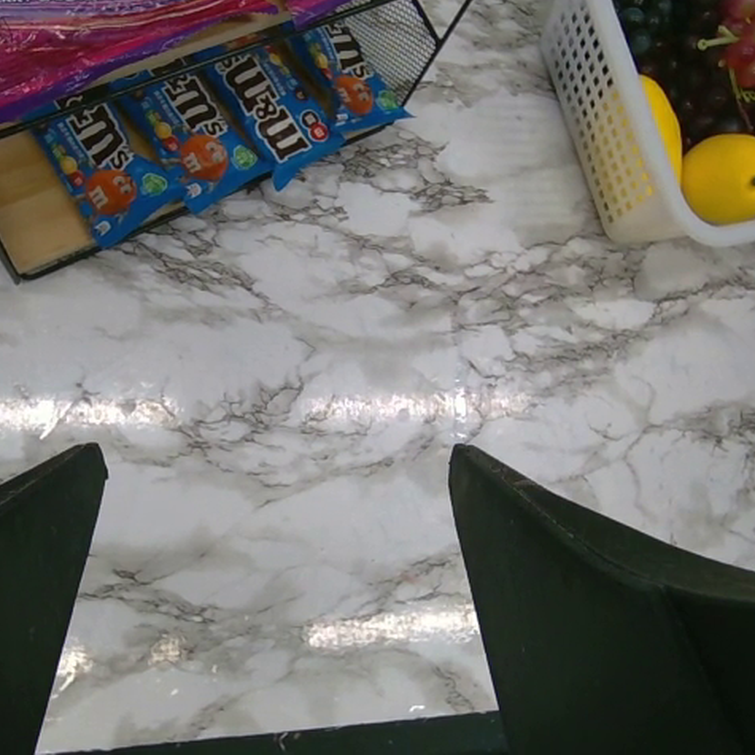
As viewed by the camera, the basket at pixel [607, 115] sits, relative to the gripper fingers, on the right.
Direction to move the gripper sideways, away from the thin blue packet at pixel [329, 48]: left.
